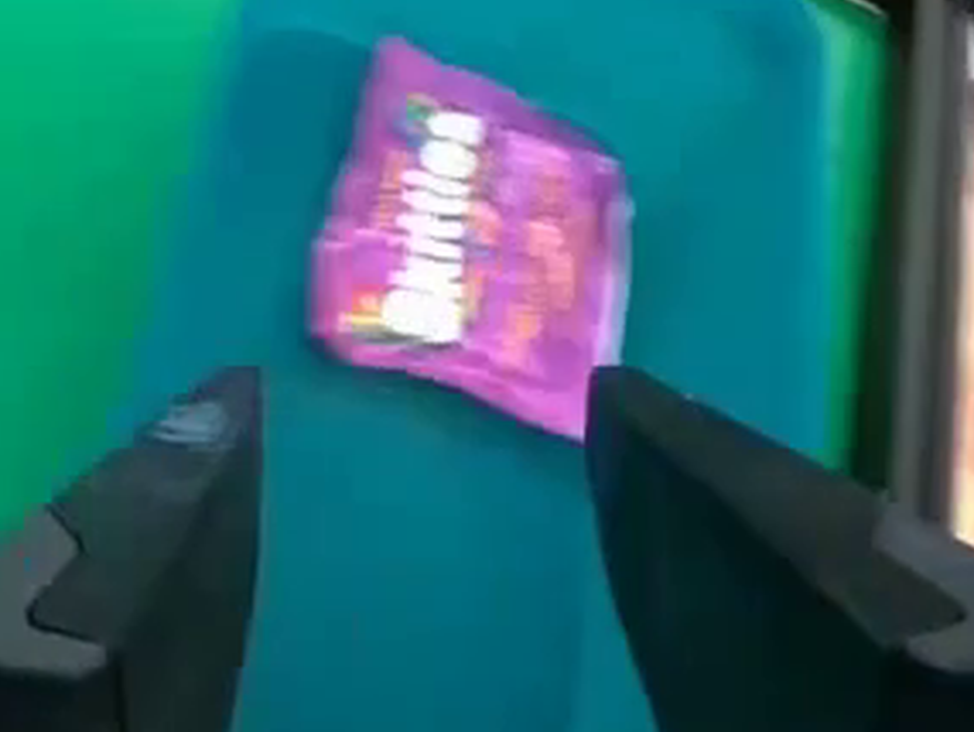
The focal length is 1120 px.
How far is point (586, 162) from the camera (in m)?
0.286
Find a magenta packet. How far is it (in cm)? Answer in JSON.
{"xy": [476, 278], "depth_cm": 26.3}
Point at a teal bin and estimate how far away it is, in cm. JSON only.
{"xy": [695, 73], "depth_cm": 27.0}
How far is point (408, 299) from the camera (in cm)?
25.6
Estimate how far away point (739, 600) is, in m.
0.078
